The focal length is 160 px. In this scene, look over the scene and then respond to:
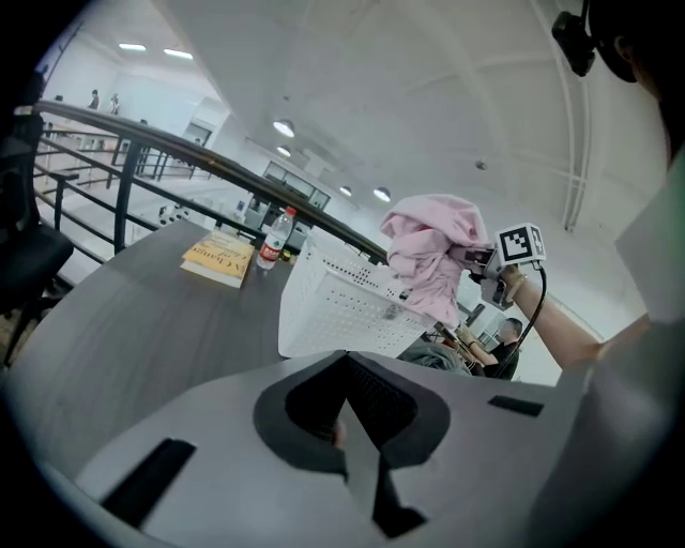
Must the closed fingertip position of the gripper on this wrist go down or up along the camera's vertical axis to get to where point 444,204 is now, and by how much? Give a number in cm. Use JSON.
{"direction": "up", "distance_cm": 20.3}

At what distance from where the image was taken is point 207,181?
339.8cm

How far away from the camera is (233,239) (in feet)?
1.672

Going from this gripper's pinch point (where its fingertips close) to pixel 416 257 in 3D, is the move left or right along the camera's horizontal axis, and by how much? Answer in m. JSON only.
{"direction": "right", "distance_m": 0.145}

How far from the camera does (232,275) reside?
1.191 ft

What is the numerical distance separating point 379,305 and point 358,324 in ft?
0.179

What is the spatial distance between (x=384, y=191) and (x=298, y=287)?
472.1cm

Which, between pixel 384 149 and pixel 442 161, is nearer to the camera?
pixel 442 161

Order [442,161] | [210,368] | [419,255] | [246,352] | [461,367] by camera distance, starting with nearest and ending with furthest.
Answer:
[210,368] < [246,352] < [419,255] < [461,367] < [442,161]

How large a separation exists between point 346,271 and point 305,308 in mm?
280

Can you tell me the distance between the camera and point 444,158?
260.0 cm

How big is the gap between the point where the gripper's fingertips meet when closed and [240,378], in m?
0.075

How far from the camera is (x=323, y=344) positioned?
0.293 meters

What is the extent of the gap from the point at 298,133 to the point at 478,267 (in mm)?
6015

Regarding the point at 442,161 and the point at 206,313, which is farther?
the point at 442,161

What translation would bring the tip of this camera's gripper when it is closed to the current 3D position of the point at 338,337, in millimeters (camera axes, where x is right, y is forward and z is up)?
(-17, 185, -72)

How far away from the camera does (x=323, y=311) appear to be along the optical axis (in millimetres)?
249

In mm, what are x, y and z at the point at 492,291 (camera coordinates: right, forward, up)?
(306, 261, -40)

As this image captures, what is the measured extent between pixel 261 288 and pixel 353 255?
293 mm

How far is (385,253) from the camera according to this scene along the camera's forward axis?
3.297ft

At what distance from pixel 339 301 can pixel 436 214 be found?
270mm

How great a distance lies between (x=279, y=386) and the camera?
0.060 m

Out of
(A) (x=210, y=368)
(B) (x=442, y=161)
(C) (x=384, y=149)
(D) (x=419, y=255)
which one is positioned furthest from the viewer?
(C) (x=384, y=149)

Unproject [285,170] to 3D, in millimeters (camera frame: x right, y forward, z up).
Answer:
(-2206, 5340, 3837)

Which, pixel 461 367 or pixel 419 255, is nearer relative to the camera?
pixel 419 255

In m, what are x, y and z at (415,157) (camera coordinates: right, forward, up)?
(1.659, 3.090, 2.633)

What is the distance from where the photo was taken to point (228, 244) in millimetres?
461
